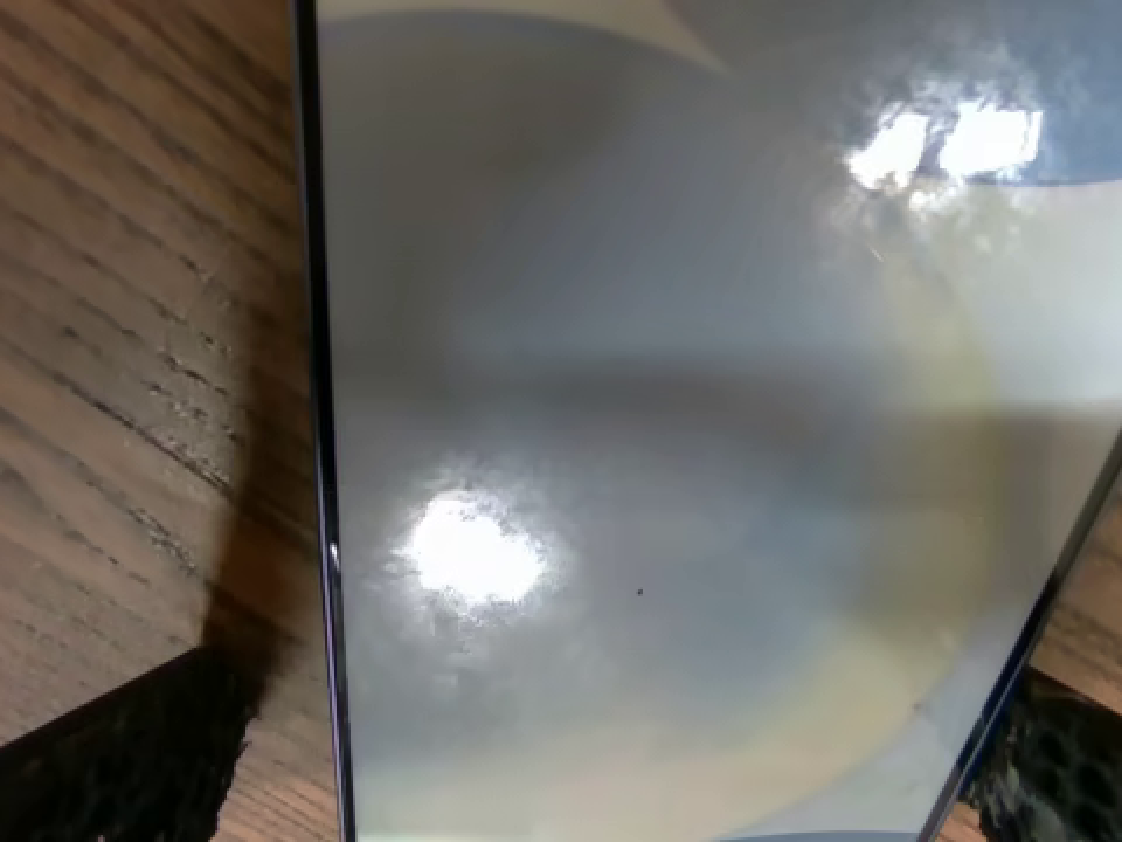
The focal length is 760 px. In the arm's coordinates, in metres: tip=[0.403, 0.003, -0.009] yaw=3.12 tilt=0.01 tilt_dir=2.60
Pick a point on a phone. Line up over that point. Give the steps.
Phone: pixel (725, 445)
Spot straight below the gripper: (602, 687)
Offset right in the image ≈ 0.012 m
Offset up in the image ≈ 0.034 m
Image right, in the arm's axes = (cos(yaw), sin(yaw)) = (cos(3.12), sin(3.12)) = (-1.000, 0.022)
Image up, in the arm's axes = (-sin(yaw), cos(yaw)) = (-0.022, -1.000)
Move = offset right × image right + offset up × image up = 0.012 × (-1.000, 0.022) + 0.034 × (-0.022, -1.000) = (-0.013, -0.034) m
New position = tip + move = (0.403, 0.003) + (-0.013, -0.034) = (0.390, -0.031) m
Length of the move = √((-0.013)² + (-0.034)²) = 0.036 m
Lined up to begin with (within 0.02 m)? 0.036 ≥ 0.02, so no
